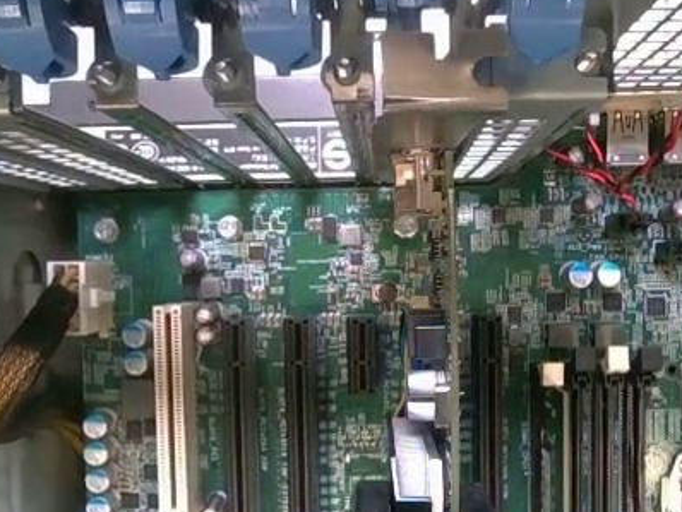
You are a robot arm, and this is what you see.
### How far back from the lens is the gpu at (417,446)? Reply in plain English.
Depth: 151 millimetres.

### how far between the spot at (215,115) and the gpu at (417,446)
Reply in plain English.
Estimated: 83 millimetres.

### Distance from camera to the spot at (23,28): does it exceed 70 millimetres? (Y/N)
Y

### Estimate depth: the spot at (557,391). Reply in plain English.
The depth is 216 millimetres.

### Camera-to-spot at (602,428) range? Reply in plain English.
It's roughly 215 millimetres from the lens.

